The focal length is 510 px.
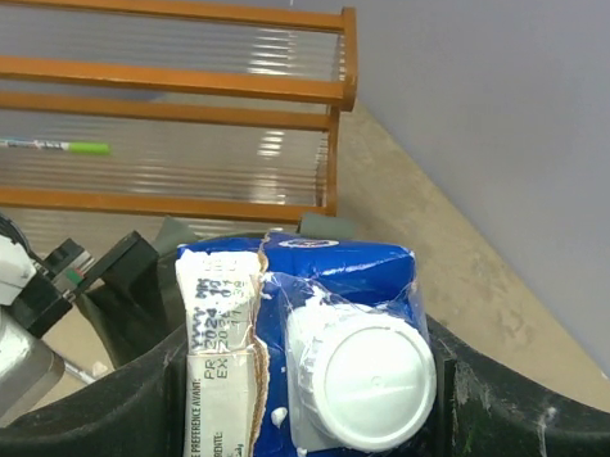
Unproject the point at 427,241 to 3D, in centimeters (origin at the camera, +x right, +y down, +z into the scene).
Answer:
(17.2, 2.0, 70.9)

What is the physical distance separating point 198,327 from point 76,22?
0.445 meters

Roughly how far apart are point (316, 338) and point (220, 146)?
51.9cm

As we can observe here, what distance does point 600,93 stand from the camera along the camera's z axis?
19.13 inches

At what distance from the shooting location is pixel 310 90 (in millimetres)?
434

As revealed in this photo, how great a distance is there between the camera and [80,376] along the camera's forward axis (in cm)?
57.1

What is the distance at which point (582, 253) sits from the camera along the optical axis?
23.15 inches

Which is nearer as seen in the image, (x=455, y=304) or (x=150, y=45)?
(x=150, y=45)

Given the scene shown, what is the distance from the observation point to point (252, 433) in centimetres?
10.2

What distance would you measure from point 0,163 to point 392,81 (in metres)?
0.516

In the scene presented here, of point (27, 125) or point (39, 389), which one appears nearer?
point (39, 389)

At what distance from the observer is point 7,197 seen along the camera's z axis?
52.0cm

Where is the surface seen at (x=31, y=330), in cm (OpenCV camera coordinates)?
(-9.2, 3.4, 16.8)

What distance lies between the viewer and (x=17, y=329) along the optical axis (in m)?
0.165

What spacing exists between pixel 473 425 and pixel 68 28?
1.619 ft

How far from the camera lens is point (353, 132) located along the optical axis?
80.0cm

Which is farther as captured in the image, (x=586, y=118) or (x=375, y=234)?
(x=375, y=234)

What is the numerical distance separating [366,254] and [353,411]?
3.6 cm

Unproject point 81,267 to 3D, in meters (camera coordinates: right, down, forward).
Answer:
(-0.101, 0.018, 0.229)

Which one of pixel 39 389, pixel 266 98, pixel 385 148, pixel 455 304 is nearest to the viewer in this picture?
pixel 39 389

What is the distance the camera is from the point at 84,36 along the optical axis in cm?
46.1

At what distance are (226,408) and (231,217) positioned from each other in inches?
16.85

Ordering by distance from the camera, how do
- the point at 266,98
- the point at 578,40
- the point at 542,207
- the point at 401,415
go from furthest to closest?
1. the point at 542,207
2. the point at 578,40
3. the point at 266,98
4. the point at 401,415
